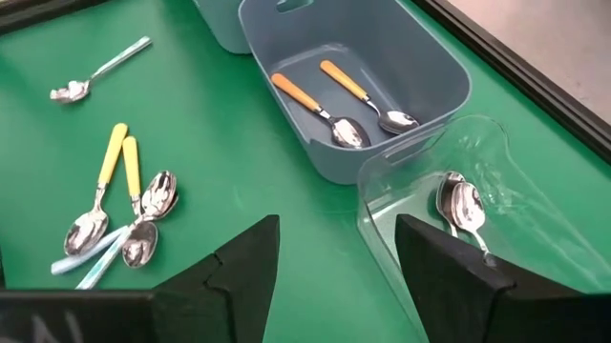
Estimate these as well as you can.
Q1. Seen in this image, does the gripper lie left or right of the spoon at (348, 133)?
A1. Left

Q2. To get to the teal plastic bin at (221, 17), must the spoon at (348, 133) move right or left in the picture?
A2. Left

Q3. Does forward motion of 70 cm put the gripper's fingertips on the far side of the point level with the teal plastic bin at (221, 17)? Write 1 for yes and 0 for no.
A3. 1

